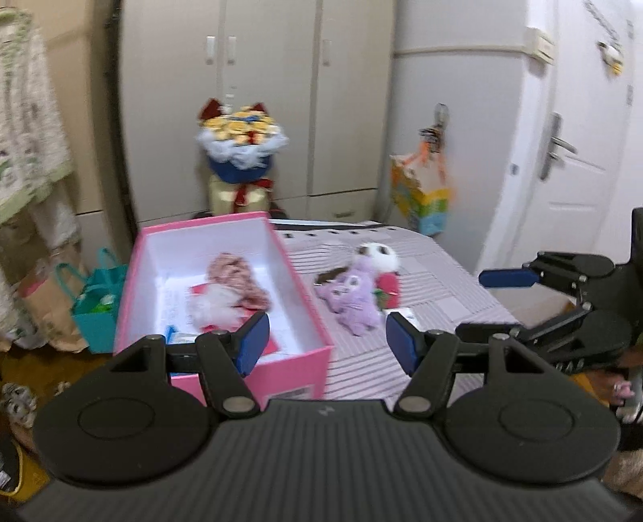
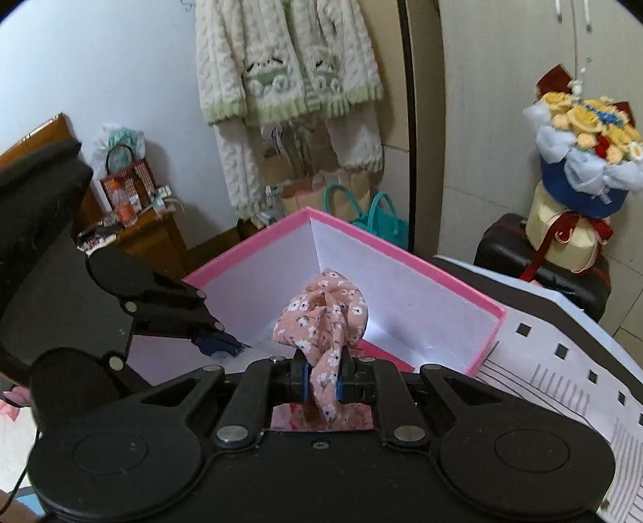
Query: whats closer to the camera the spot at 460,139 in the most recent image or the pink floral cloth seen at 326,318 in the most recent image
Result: Pretty sure it's the pink floral cloth seen at 326,318 in the most recent image.
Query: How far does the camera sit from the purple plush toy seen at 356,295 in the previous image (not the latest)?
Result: Roughly 0.430 m from the viewpoint.
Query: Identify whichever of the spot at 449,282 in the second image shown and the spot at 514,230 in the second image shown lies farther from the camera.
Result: Probably the spot at 514,230 in the second image shown.
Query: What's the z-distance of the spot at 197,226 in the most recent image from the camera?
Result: It's 1.461 m away.
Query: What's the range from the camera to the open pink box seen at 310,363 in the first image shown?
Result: About 0.256 m from the camera.
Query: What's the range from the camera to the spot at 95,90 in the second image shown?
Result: Estimated at 0.800 m.
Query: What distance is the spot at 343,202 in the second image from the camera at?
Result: 1.037 m or so.
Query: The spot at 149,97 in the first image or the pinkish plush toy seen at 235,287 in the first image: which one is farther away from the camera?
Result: The spot at 149,97 in the first image, by depth.
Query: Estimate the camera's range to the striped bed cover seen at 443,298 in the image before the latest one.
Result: 0.508 m or so.
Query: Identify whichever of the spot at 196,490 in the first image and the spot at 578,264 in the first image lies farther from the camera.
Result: My answer is the spot at 578,264 in the first image.
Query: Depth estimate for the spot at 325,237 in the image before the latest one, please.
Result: I'd say 0.659 m.
